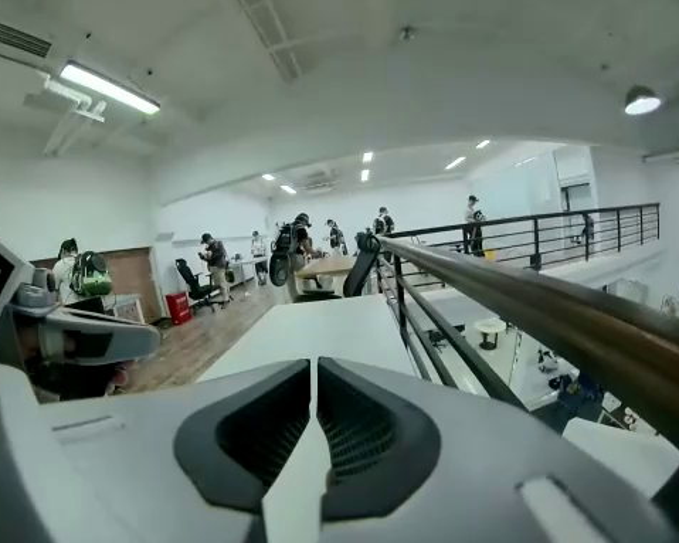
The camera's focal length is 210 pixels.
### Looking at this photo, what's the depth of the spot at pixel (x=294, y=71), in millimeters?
2093 mm

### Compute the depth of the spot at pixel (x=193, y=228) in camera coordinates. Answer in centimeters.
375.9 cm

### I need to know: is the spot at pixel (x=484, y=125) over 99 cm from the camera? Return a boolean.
True

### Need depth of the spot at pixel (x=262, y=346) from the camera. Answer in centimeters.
70.9 cm

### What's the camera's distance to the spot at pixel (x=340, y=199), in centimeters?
526.3 cm

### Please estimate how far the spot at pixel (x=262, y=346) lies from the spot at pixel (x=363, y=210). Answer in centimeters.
503.6 cm

